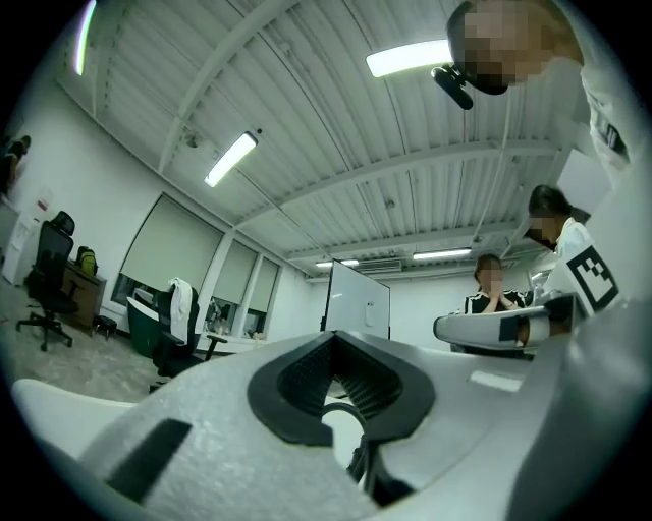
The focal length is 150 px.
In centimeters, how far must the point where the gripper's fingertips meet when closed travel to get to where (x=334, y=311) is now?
132.6

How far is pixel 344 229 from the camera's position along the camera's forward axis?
3.003 m

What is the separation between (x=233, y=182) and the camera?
2.117 meters

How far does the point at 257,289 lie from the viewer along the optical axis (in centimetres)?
367.8

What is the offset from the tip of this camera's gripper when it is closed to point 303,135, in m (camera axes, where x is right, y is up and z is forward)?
(-0.321, 1.447, 1.345)

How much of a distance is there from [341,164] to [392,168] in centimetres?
63.1

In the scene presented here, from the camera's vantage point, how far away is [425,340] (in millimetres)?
3108

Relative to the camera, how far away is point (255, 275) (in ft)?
11.662

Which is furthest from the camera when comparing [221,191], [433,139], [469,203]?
[221,191]

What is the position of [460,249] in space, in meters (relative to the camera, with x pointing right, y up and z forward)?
(2.502, 0.164, 2.430)

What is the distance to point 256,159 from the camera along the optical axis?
1.747 metres

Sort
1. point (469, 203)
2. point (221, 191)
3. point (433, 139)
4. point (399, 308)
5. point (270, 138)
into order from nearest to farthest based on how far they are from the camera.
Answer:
point (433, 139) < point (270, 138) < point (469, 203) < point (221, 191) < point (399, 308)

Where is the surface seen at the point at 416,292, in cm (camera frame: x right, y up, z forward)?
(225.7, -90.7, 370.4)

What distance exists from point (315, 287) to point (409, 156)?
451.9 cm

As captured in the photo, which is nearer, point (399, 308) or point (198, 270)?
point (198, 270)

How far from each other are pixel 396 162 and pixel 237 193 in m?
2.518

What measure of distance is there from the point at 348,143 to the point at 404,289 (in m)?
3.671

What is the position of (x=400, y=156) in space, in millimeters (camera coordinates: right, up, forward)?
(818, 1195, 1505)

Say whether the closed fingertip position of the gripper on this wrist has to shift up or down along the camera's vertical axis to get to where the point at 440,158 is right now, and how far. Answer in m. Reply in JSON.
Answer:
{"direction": "up", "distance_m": 1.140}

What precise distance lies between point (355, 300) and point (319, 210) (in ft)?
5.553

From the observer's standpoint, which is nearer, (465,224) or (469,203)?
(469,203)

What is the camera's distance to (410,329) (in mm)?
3391

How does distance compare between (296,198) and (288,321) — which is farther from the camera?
(288,321)

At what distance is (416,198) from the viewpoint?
2080 mm

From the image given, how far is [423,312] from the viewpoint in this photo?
341.0 cm

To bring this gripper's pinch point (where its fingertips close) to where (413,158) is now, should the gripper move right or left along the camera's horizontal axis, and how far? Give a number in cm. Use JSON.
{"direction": "right", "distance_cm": 91.3}

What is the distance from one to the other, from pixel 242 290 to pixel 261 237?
1.364 m
